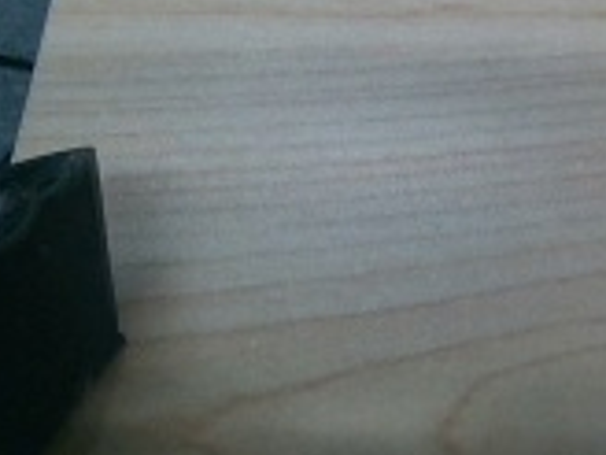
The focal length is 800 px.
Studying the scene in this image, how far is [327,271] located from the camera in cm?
10.4

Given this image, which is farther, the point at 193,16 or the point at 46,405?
the point at 193,16

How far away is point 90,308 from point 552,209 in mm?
57

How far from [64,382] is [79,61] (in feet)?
0.178

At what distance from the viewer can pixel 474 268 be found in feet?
0.333

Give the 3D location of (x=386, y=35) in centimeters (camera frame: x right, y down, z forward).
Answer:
(1.2, -2.8, 11.5)

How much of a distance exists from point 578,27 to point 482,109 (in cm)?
2.0

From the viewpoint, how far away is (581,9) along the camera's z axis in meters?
0.112

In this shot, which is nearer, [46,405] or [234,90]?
[46,405]

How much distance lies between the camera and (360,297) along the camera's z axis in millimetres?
103

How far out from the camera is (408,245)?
0.104 m

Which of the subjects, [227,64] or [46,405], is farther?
[227,64]

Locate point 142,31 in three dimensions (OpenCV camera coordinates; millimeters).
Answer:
(-23, -29, 121)

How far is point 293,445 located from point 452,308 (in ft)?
0.082

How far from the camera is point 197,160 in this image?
0.112m

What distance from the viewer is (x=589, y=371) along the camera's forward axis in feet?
0.312

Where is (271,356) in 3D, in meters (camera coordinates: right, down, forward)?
(-0.003, 0.016, 0.102)

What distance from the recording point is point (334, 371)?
0.100 meters

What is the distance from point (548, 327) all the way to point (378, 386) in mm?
22

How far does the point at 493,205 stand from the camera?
10.4 cm
